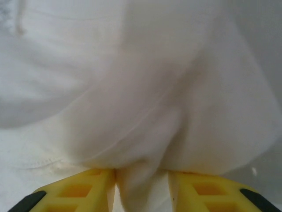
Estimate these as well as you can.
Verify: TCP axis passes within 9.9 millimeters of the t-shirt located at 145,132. no
